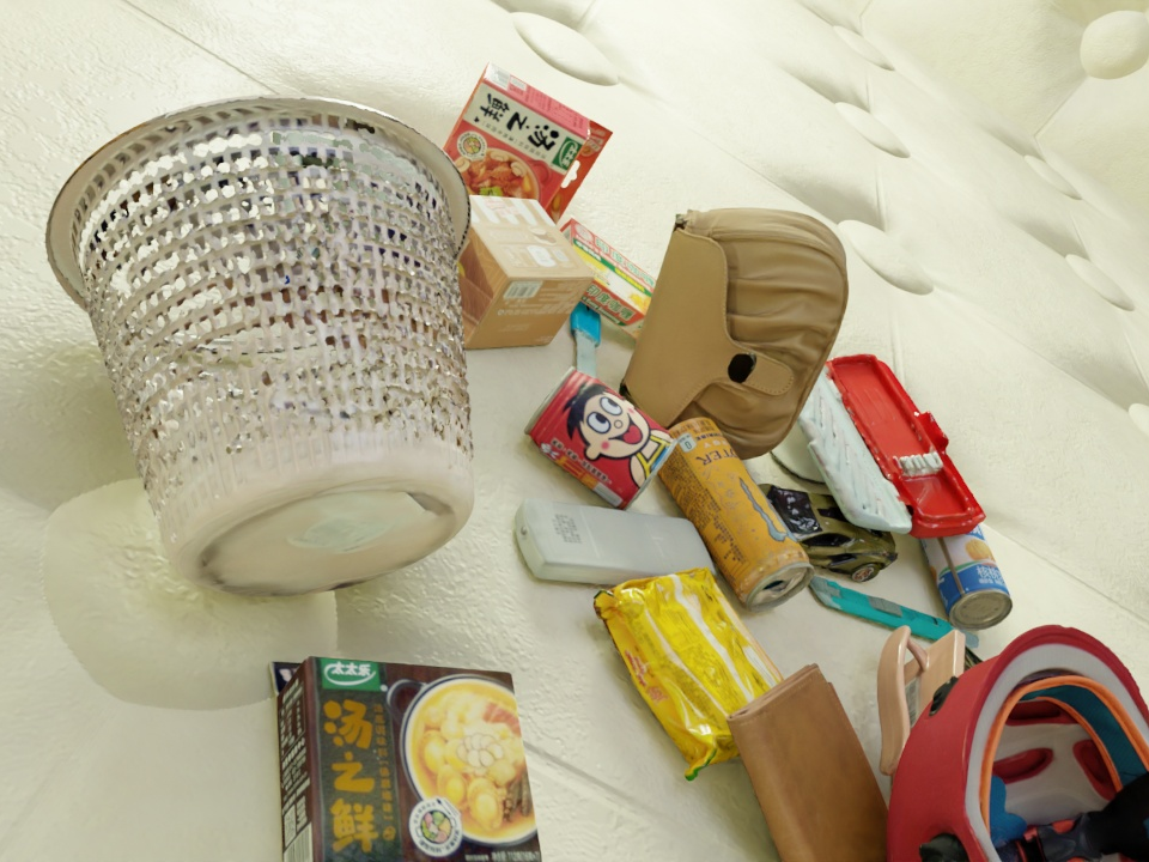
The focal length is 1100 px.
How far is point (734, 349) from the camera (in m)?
0.81
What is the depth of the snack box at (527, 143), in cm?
97.2
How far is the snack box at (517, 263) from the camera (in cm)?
86.1
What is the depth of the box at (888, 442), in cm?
95.0
